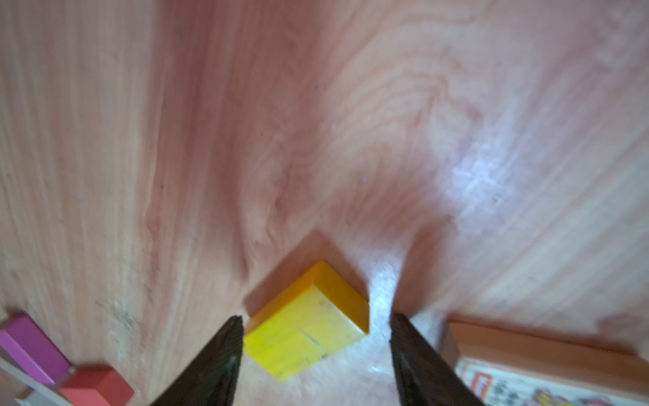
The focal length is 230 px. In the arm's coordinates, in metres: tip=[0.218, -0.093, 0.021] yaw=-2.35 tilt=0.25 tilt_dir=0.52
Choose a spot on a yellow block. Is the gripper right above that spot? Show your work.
Yellow block: at (305, 337)
Where the gripper would land: (319, 328)
Offset right in the image ≈ -0.005 m
Offset up in the image ≈ -0.002 m
Image right, in the arm's axes = (cos(yaw), sin(yaw)) = (cos(-2.35), sin(-2.35)) = (-0.703, -0.711)
Image up, in the arm's axes = (-sin(yaw), cos(yaw)) = (0.711, -0.703)
Move = offset right × image right + offset up × image up = -0.005 × (-0.703, -0.711) + (-0.002) × (0.711, -0.703) = (0.002, 0.005) m
New position = tip + move = (0.218, -0.093) + (0.002, 0.005) = (0.220, -0.088) m
Distance to move = √(0.002² + 0.005²) = 0.005 m
Lined up (within 0.02 m)? 0.005 < 0.02, so yes
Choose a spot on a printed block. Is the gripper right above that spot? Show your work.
Printed block: at (527, 372)
Where the gripper would land: (319, 328)
Offset right in the image ≈ 0.072 m
Offset up in the image ≈ 0.004 m
Image right, in the arm's axes = (cos(yaw), sin(yaw)) = (cos(-2.35), sin(-2.35)) = (-0.703, -0.711)
Image up, in the arm's axes = (-sin(yaw), cos(yaw)) = (0.711, -0.703)
Move = offset right × image right + offset up × image up = 0.072 × (-0.703, -0.711) + 0.004 × (0.711, -0.703) = (-0.048, -0.054) m
New position = tip + move = (0.218, -0.093) + (-0.048, -0.054) = (0.170, -0.147) m
Distance to move = √((-0.048)² + (-0.054)²) = 0.072 m
Lined up (within 0.02 m)? 0.072 ≥ 0.02, so no
